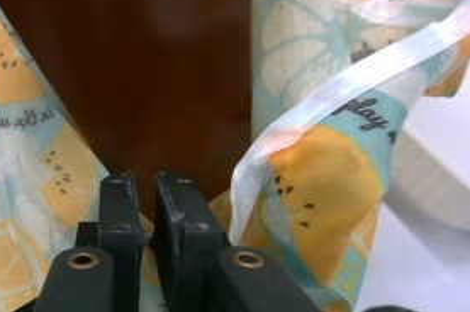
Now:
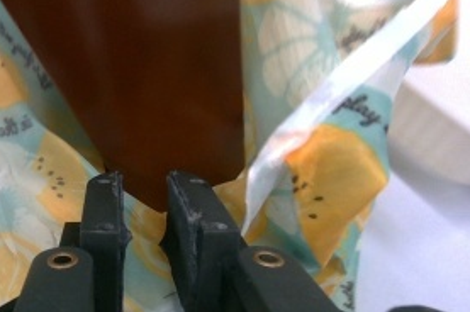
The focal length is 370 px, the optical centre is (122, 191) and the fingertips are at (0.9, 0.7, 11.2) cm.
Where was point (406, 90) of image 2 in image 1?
[405, 138]
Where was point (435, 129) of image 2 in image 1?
[432, 176]
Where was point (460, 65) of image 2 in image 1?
[462, 111]
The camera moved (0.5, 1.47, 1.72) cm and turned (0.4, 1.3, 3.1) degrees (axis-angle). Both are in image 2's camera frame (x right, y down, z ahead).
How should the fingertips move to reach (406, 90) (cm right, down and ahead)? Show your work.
Same point in image 1: (405, 138)
Lens distortion: small
Corrected for the turn = (405, 138) rotated by (-0.4, -1.3, -3.1) degrees = (388, 127)
Shift in y = 127 - 90 = 37 px
Pixels from centre = 127 - 191 = -64 px
Depth = (focal length * move down - pixels from centre * move ahead) / shift = (370 * 1.47 - (-64) * 1.72) / 37 = (543.9 - (-110.08)) / 37 = 653.98 / 37 = 17.7 cm
Right of the camera = (x - centre x) * depth / focal length = (406 - 122) * 17.7 / 370 = 13.6 cm
Down from the camera = (y - centre y) * depth / focal length = (90 - 191) * 17.7 / 370 = -4.8 cm
From the fingertips = (right, down, depth) - fingertips = (13.6, -4.8, 17.7) - (0.9, 0.7, 11.2) = (12.7, -5.5, 6.5) cm
Between the fingers? no
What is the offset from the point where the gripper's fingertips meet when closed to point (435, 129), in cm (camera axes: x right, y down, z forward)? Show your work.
Same point in image 1: (432, 176)
Lens distortion: small
Corrected for the turn = (432, 176) rotated by (-0.4, -1.3, -3.1) degrees = (417, 163)
Shift in y = 163 - 129 = 34 px
Pixels from centre = 163 - 191 = -28 px
Depth = (focal length * move down - pixels from centre * move ahead) / shift = (370 * 1.47 - (-28) * 1.72) / 34 = (543.9 - (-48.16)) / 34 = 592.06 / 34 = 17.4 cm
Right of the camera ~ 14.9 cm
Down from the camera ~ -2.9 cm
From the fingertips = (right, down, depth) - fingertips = (14.9, -2.9, 17.4) - (0.9, 0.7, 11.2) = (14.0, -3.6, 6.2) cm
Between the fingers? no
